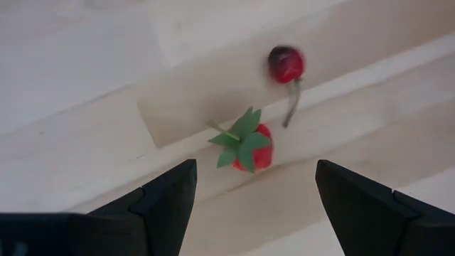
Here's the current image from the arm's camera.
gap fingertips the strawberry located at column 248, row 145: 0.027 metres.
